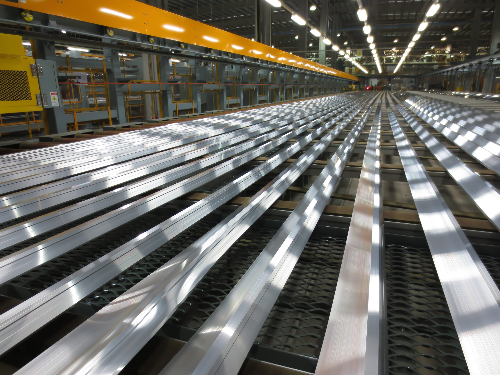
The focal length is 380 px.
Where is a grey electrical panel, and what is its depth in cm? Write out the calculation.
Position in the image: (49, 83)
Edges: (44, 60), (53, 107)
Span in pixels = √((53 − 44)² + (107 − 60)²) = 48 px
Physical span ≈ 45.0 cm
Depth = focal length × physical span / span in pixels = 380 × 45.0 / 48 = 356.2 cm
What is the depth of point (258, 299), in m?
1.203
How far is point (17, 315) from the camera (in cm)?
117.4
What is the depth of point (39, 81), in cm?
348.7
